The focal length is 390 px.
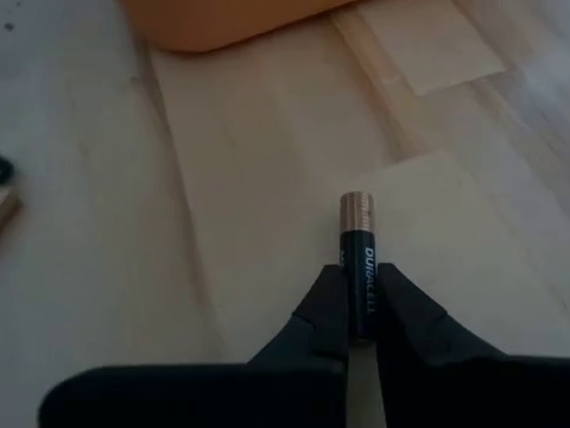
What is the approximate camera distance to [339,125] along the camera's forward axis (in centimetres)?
14.2

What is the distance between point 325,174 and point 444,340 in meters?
0.08

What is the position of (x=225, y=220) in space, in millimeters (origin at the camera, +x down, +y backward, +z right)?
(2, -127, -19)

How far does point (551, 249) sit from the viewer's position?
0.366 feet

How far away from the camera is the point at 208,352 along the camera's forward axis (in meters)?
0.11

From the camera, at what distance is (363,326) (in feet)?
0.31

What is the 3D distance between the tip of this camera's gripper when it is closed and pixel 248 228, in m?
0.04

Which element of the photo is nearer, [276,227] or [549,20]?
[276,227]

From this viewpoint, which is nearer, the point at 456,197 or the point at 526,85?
the point at 456,197

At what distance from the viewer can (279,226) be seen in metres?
0.12

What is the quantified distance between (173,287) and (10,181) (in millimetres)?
75

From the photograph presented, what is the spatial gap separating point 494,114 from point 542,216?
0.143 ft

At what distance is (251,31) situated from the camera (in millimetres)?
158

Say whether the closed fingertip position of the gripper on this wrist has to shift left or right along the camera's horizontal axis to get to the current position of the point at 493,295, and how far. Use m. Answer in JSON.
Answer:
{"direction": "right", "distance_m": 0.041}

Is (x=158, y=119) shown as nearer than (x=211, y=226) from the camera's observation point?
No

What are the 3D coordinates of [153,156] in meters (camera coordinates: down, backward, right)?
(-0.021, -0.142, -0.046)

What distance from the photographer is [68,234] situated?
0.423 feet

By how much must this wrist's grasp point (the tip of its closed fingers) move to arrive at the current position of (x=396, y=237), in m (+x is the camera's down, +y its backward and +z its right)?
(-0.012, -0.010, 0.016)

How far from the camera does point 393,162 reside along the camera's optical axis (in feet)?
0.43

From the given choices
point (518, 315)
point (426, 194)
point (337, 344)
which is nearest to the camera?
point (337, 344)

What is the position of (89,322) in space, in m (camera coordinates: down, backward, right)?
(0.031, -0.114, -0.056)

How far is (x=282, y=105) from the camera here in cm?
14.8

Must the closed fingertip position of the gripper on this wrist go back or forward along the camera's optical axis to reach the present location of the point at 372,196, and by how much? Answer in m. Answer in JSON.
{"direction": "forward", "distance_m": 0.018}

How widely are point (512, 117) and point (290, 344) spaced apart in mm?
125

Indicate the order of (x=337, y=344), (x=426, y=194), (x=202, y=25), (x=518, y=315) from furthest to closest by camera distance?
(x=202, y=25) → (x=426, y=194) → (x=518, y=315) → (x=337, y=344)

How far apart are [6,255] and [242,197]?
76 millimetres

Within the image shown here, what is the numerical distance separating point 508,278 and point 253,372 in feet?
0.33
